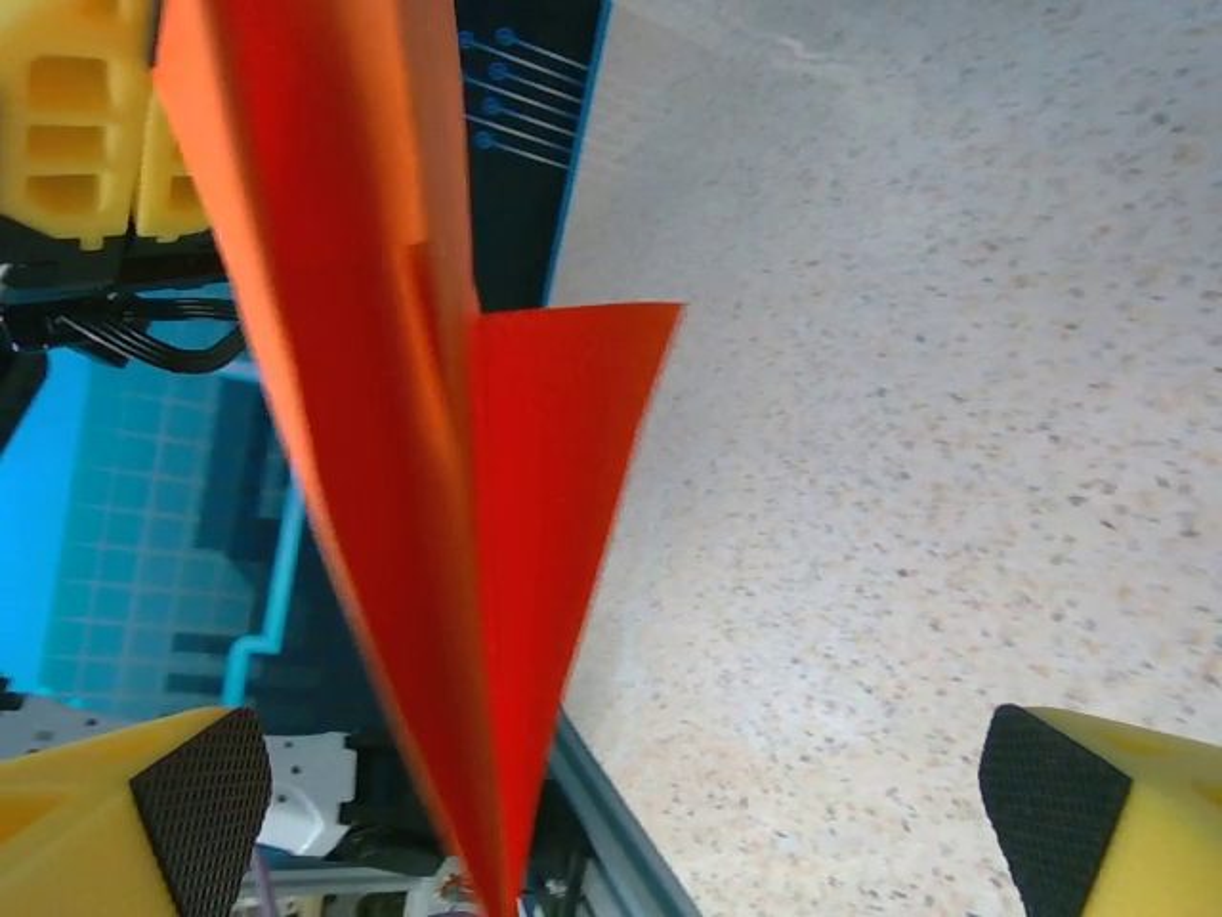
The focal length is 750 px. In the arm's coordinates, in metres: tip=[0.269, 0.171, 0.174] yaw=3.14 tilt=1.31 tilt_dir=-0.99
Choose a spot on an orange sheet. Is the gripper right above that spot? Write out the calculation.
Orange sheet: pixel (455, 438)
Where the gripper would land: (625, 743)
Gap right in the picture: about 0.013 m (measured parallel to the ground, though from here the point appears left of the landing spot)
Gap up in the picture: about 0.030 m
Picture right, in the arm's axes = (cos(yaw), sin(yaw)) = (cos(3.14), sin(3.14)) = (-1.000, 0.002)
Picture up, in the arm's axes = (-sin(yaw), cos(yaw)) = (-0.002, -1.000)
Move = gap right * picture right + gap up * picture up = 0.013 * (-1.000, 0.002) + 0.030 * (-0.002, -1.000) = (-0.013, -0.030) m
New position = tip + move = (0.269, 0.171) + (-0.013, -0.030) = (0.256, 0.141) m
Length of the move = sqrt((-0.013)^2 + (-0.030)^2) = 0.033 m
Lined up (within 0.02 m)? 0.033 >= 0.02, so no
